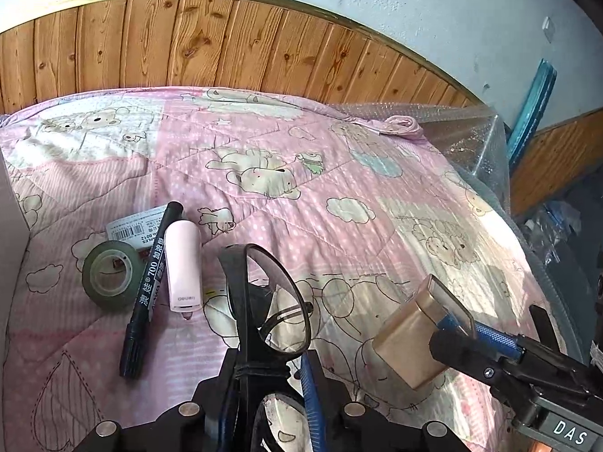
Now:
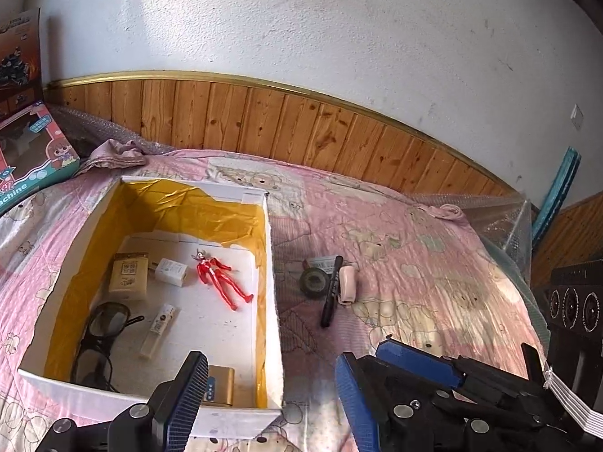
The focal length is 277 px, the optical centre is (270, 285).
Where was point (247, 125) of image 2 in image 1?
[82, 54]
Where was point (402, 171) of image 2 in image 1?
[321, 74]
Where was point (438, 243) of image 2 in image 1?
[390, 164]
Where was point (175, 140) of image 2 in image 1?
[7, 105]
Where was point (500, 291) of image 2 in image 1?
[488, 230]
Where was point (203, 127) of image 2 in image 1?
[33, 77]
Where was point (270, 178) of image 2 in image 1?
[113, 112]
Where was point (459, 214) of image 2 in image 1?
[413, 127]
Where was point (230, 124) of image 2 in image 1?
[62, 60]
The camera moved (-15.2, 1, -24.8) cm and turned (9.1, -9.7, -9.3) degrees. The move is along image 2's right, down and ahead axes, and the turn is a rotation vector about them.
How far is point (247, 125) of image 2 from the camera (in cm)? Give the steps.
Same point in image 1: (82, 54)
Lens distortion: too large to triangulate
Estimated depth ≈ 62.5 cm
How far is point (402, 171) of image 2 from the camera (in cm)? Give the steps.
Same point in image 1: (321, 74)
Lens distortion: too large to triangulate
Estimated depth ≈ 71.6 cm
